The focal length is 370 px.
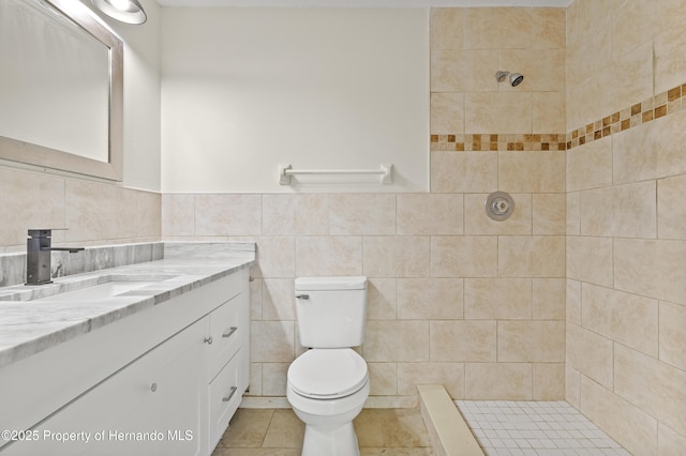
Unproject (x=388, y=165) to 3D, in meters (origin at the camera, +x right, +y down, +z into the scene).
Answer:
(0.26, -0.36, 2.11)

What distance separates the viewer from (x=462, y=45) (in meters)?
2.12

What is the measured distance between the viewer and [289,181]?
83.6 inches

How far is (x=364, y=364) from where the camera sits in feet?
5.53

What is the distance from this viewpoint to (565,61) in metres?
2.12

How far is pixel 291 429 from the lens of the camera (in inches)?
75.3

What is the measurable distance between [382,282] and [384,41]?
140cm

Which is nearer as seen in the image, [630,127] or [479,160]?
[630,127]

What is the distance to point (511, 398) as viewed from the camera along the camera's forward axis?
211 centimetres

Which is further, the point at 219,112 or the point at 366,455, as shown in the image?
the point at 219,112

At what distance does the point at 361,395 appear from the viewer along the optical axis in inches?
60.1

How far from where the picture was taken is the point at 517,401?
210cm

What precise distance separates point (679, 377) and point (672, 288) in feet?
1.09

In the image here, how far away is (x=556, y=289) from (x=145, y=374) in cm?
209

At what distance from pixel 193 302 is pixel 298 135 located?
3.91ft

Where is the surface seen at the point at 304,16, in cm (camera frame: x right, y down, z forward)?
(-22, -123, 212)

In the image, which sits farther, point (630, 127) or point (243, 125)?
point (243, 125)

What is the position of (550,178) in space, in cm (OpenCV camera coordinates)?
(120, -29, 211)

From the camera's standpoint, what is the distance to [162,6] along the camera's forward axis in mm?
2129

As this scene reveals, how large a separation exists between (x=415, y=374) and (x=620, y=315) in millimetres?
1056

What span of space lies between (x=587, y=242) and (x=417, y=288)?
0.92 metres
